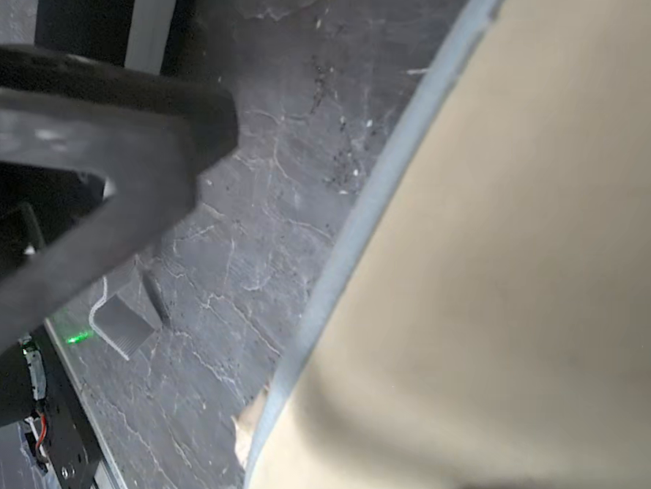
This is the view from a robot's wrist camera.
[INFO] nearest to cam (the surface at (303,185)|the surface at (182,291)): The surface at (303,185)
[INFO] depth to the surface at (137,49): 18.4 cm
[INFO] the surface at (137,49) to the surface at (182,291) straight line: 10.4 cm
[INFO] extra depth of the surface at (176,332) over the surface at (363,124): 7.9 cm
